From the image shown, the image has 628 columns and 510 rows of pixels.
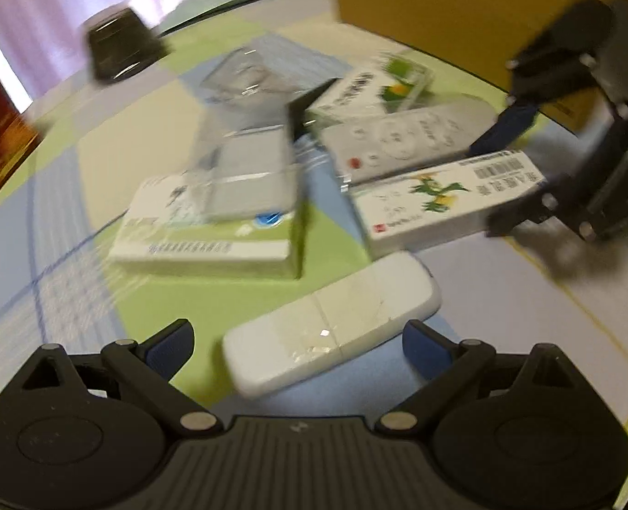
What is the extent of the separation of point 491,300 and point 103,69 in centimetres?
52.1

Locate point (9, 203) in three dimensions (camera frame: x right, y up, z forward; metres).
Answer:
(-0.352, 0.055, 0.276)

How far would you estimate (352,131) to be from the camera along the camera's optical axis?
0.195 metres

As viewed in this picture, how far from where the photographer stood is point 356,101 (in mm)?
222

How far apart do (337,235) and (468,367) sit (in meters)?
0.134

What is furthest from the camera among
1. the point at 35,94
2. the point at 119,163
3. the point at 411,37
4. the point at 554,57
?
the point at 35,94

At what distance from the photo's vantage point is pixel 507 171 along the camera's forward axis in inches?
7.24

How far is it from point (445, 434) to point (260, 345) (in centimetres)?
11.6

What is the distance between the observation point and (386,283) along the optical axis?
0.169 m

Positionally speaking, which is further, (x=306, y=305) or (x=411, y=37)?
(x=411, y=37)

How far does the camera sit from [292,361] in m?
0.154

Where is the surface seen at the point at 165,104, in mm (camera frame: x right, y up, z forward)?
(-160, 162, 318)

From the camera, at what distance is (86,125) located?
32.7 centimetres

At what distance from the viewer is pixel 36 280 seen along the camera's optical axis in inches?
8.51

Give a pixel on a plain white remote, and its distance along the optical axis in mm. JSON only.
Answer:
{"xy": [334, 314], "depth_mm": 164}

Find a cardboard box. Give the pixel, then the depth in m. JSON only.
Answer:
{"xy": [445, 2], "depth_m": 0.244}

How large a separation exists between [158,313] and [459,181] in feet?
0.644

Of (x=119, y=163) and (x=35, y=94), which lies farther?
(x=35, y=94)

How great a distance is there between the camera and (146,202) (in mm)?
210
